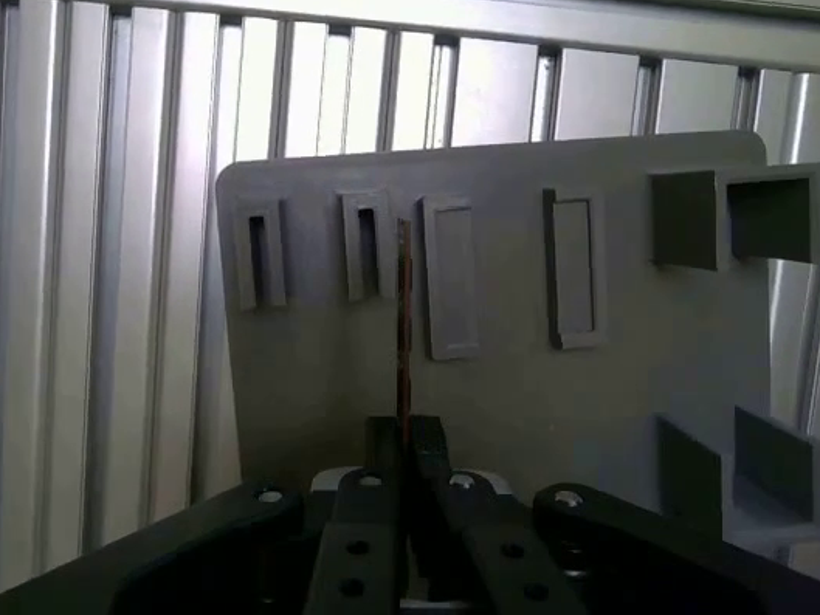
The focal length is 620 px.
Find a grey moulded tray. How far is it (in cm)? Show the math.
Location: (589, 293)
Opposite edges: (229, 345), (767, 339)
Size in pixels = sqrt((767 - 229)**2 + (345 - 339)**2) = 538 px
True size ~ 20.7 cm
Depth = focal length * true size / size in pixels = 620 * 20.7 / 538 = 23.9 cm
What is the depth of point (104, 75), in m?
0.222
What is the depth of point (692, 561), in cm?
8.9
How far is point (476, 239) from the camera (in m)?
0.223
